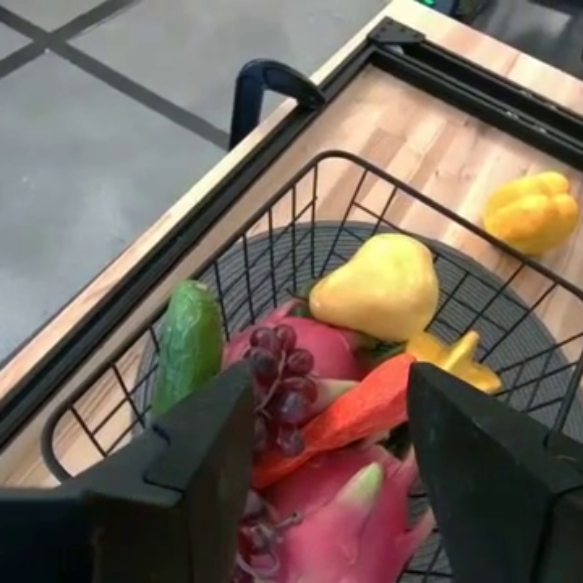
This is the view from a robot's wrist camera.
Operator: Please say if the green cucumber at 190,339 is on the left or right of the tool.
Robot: left
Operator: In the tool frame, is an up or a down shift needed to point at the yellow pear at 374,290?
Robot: down
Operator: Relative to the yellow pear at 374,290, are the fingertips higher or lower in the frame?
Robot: lower
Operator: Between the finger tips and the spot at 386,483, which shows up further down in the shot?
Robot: the spot at 386,483
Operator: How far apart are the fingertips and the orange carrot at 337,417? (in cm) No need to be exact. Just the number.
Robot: 20
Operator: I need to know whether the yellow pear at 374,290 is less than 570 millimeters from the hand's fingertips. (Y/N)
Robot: Y
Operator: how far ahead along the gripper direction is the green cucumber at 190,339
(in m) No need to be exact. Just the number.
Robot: 0.16
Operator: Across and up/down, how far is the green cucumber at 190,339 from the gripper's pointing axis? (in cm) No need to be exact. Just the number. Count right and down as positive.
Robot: [-7, 6]
